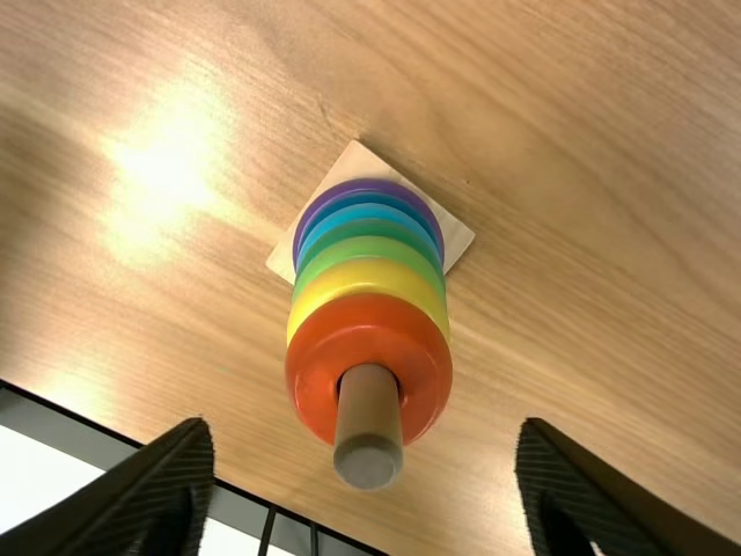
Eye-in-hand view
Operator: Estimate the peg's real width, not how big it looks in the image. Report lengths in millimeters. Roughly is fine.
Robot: 14 millimeters
